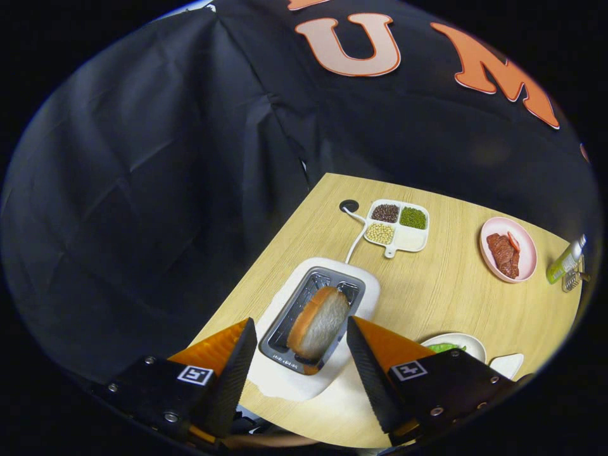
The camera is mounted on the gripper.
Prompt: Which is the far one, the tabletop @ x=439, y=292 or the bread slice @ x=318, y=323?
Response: That's the tabletop.

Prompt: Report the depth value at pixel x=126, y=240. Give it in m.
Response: Roughly 0.477 m.

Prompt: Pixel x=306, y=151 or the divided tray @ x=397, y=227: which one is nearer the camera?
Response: The divided tray @ x=397, y=227 is nearer the lens.

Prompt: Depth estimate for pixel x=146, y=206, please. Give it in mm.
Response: That's 518 mm.

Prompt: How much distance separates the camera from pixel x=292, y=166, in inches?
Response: Looks like 35.5 in.

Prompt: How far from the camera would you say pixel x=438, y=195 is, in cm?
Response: It's 51.9 cm away.

